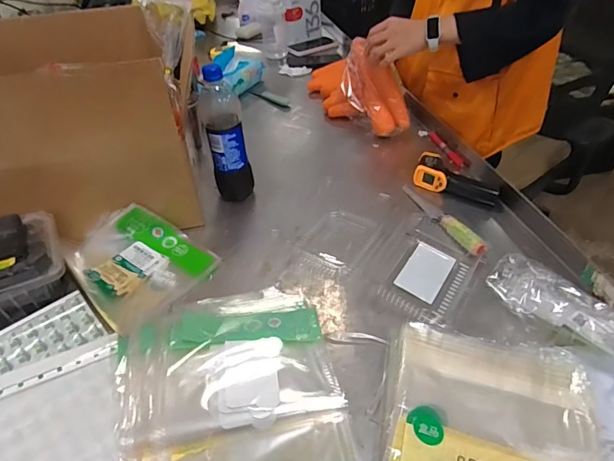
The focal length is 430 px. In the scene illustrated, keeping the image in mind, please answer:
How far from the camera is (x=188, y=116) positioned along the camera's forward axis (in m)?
0.88

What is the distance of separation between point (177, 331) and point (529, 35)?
777 mm

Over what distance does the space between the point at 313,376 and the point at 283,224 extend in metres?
0.30

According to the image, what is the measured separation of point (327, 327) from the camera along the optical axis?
1.891 feet

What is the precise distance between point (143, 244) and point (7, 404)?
0.29 metres

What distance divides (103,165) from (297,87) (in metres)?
0.63

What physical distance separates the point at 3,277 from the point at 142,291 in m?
0.17

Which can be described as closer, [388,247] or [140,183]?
[388,247]

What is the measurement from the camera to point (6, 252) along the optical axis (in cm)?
54.9

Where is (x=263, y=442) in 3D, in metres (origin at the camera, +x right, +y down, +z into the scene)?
(-0.045, 0.223, 0.454)

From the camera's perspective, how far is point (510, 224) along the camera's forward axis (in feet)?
2.37

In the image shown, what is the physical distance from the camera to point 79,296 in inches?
23.86

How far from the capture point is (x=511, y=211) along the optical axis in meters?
0.72

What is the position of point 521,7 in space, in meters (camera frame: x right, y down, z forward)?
(0.382, -0.396, 0.766)

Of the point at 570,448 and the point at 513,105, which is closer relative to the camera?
the point at 570,448

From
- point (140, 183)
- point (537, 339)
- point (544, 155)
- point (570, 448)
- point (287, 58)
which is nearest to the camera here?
point (570, 448)

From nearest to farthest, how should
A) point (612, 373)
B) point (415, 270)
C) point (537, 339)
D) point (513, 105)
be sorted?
point (612, 373), point (537, 339), point (415, 270), point (513, 105)

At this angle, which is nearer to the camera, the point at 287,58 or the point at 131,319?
the point at 131,319

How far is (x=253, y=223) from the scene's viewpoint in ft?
2.46

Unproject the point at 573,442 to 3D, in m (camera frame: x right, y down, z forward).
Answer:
(0.270, 0.215, 0.437)

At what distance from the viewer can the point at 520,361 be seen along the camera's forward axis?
52.0 centimetres

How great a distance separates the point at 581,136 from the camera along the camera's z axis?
49.52 inches

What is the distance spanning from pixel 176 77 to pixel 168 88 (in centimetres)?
5.0
